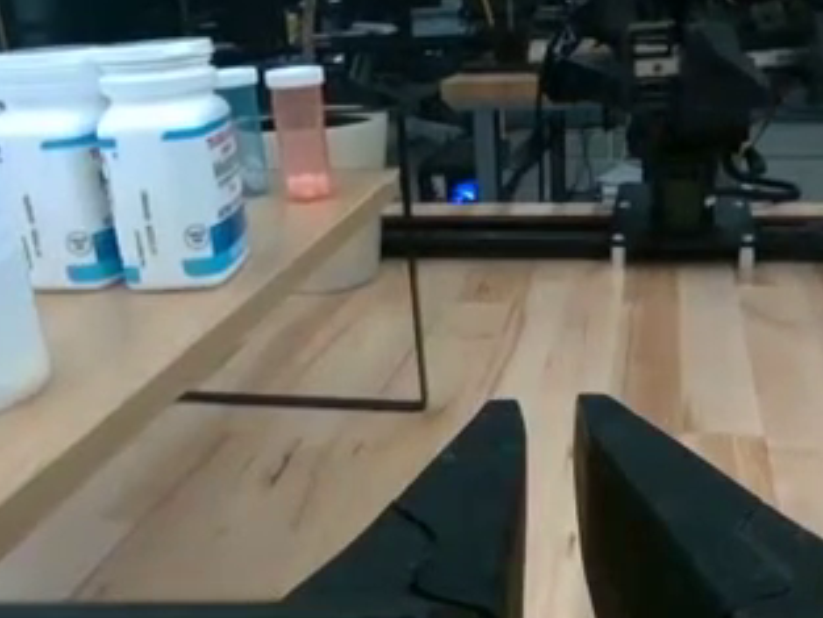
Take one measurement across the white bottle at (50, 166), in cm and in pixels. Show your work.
True span ≈ 8.3 cm
Edges: (39, 50), (62, 288)
Span in the image = √((62 - 39)² + (288 - 50)²) = 239 px
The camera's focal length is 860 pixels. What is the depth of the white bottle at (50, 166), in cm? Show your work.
Distance from the camera = focal length × true span / span in the image = 860 × 8.3 / 239 = 29.9 cm
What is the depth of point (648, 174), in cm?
73.8
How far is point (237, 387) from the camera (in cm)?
56.3
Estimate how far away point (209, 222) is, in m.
0.294
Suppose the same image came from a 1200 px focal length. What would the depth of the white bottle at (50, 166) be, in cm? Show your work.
Distance from the camera = focal length × true span / span in the image = 1200 × 8.3 / 239 = 41.7 cm
